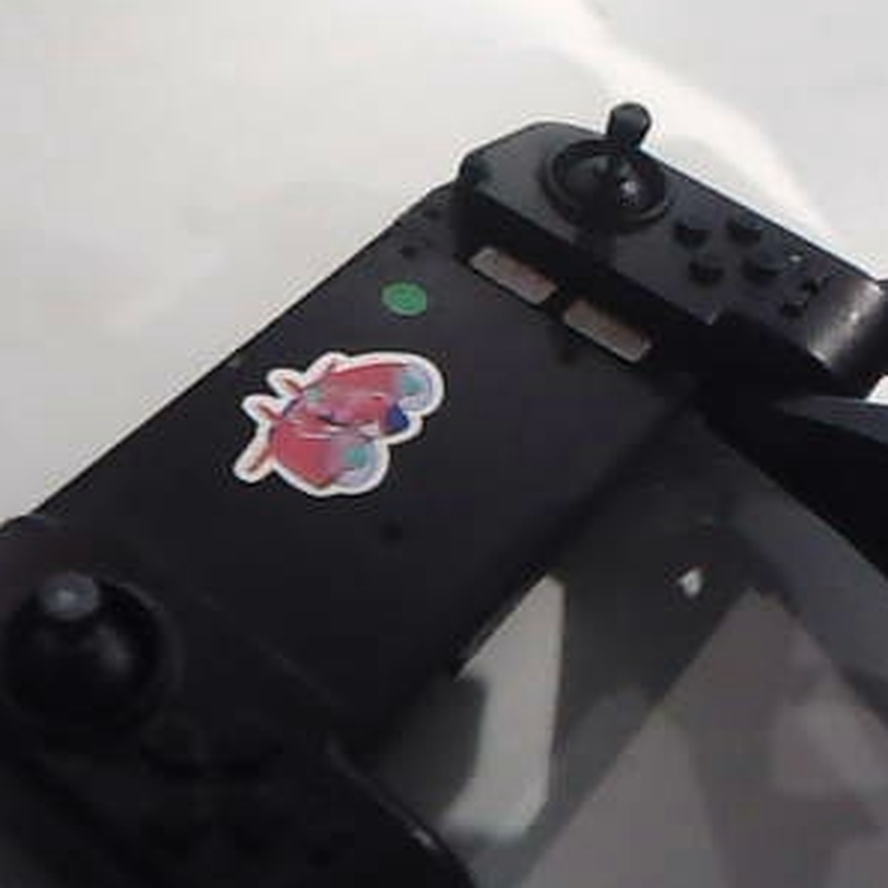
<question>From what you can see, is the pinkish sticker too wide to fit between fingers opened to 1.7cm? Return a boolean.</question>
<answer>True</answer>
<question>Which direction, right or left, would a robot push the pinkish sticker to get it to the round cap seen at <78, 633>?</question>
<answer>left</answer>
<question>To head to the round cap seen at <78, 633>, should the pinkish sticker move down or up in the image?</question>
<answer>down</answer>
